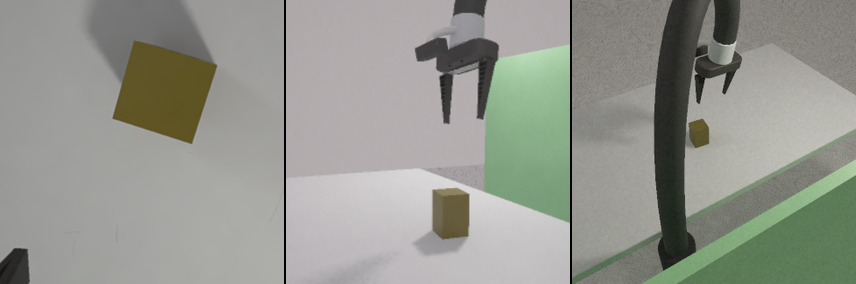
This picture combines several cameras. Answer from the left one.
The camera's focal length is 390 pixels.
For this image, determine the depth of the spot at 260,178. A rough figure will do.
In camera coordinates, the spot at 260,178 has a depth of 29 centimeters.
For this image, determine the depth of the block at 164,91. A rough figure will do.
In camera coordinates, the block at 164,91 has a depth of 22 centimeters.
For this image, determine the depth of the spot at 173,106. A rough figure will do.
In camera coordinates, the spot at 173,106 has a depth of 22 centimeters.
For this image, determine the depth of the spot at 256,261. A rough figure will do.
In camera coordinates, the spot at 256,261 has a depth of 31 centimeters.
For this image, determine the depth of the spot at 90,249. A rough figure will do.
In camera coordinates, the spot at 90,249 has a depth of 33 centimeters.
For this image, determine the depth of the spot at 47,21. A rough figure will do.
In camera coordinates, the spot at 47,21 has a depth of 29 centimeters.
